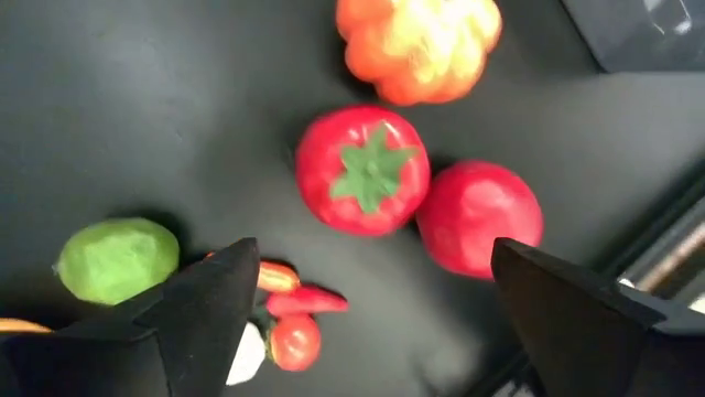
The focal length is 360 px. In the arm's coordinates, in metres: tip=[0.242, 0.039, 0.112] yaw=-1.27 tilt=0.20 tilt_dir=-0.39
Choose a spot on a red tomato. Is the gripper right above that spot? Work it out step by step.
Red tomato: at (364, 174)
Where the gripper would land: (354, 208)
Offset right in the picture ≈ 0.004 m
Offset up in the picture ≈ 0.017 m
Picture right, in the arm's axes = (cos(yaw), sin(yaw)) = (cos(-1.27), sin(-1.27)) = (0.296, -0.955)
Picture up, in the arm's axes = (-sin(yaw), cos(yaw)) = (0.955, 0.296)
Move = offset right * picture right + offset up * picture up = 0.004 * (0.296, -0.955) + 0.017 * (0.955, 0.296) = (0.017, 0.001) m
Target = tip + move = (0.242, 0.039) + (0.017, 0.001) = (0.259, 0.040) m
Length of the move = sqrt(0.017^2 + 0.001^2) = 0.017 m
Lined up (within 0.02 m)? 0.017 < 0.02, so yes
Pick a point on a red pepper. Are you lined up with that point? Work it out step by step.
Red pepper: at (306, 301)
Where the gripper would land: (354, 208)
Offset right in the picture ≈ -0.024 m
Offset up in the picture ≈ -0.072 m
Picture right, in the arm's axes = (cos(yaw), sin(yaw)) = (cos(-1.27), sin(-1.27)) = (0.296, -0.955)
Picture up, in the arm's axes = (-sin(yaw), cos(yaw)) = (0.955, 0.296)
Move = offset right * picture right + offset up * picture up = -0.024 * (0.296, -0.955) + (-0.072) * (0.955, 0.296) = (-0.076, 0.002) m
Target = tip + move = (0.242, 0.039) + (-0.076, 0.002) = (0.166, 0.041) m
Length of the move = sqrt((-0.076)^2 + 0.002^2) = 0.076 m
Lined up (within 0.02 m)? 0.076 >= 0.02, so no
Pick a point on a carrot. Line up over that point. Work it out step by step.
Carrot: at (278, 280)
Where the gripper would land: (354, 208)
Offset right in the picture ≈ -0.042 m
Offset up in the picture ≈ -0.056 m
Picture right, in the arm's axes = (cos(yaw), sin(yaw)) = (cos(-1.27), sin(-1.27)) = (0.296, -0.955)
Picture up, in the arm's axes = (-sin(yaw), cos(yaw)) = (0.955, 0.296)
Move = offset right * picture right + offset up * picture up = -0.042 * (0.296, -0.955) + (-0.056) * (0.955, 0.296) = (-0.066, 0.024) m
Target = tip + move = (0.242, 0.039) + (-0.066, 0.024) = (0.176, 0.063) m
Length of the move = sqrt((-0.066)^2 + 0.024^2) = 0.070 m
Lined up to begin with (within 0.02 m)? 0.070 >= 0.02, so no
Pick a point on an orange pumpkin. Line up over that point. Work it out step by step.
Orange pumpkin: at (422, 42)
Where the gripper would land: (354, 208)
Offset right in the picture ≈ 0.031 m
Offset up in the picture ≈ 0.075 m
Picture right, in the arm's axes = (cos(yaw), sin(yaw)) = (cos(-1.27), sin(-1.27)) = (0.296, -0.955)
Picture up, in the arm's axes = (-sin(yaw), cos(yaw)) = (0.955, 0.296)
Move = offset right * picture right + offset up * picture up = 0.031 * (0.296, -0.955) + 0.075 * (0.955, 0.296) = (0.081, -0.007) m
Target = tip + move = (0.242, 0.039) + (0.081, -0.007) = (0.323, 0.032) m
Length of the move = sqrt(0.081^2 + (-0.007)^2) = 0.081 m
Lined up to begin with (within 0.02 m)? 0.081 >= 0.02, so no
